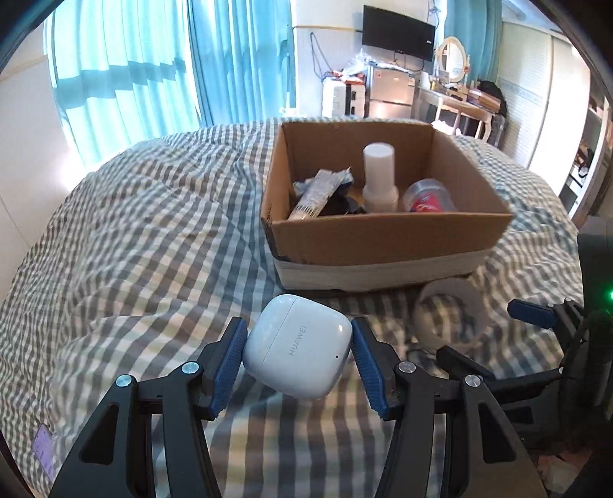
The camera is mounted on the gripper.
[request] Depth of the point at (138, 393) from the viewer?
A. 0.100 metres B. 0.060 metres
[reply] B
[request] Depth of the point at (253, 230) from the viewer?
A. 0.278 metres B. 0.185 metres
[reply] A
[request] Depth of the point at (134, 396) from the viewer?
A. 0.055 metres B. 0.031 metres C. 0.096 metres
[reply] A
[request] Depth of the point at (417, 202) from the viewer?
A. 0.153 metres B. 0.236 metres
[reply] B
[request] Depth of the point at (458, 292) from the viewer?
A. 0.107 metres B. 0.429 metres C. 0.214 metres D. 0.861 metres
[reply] C
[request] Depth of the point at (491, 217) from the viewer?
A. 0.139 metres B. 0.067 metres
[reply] A
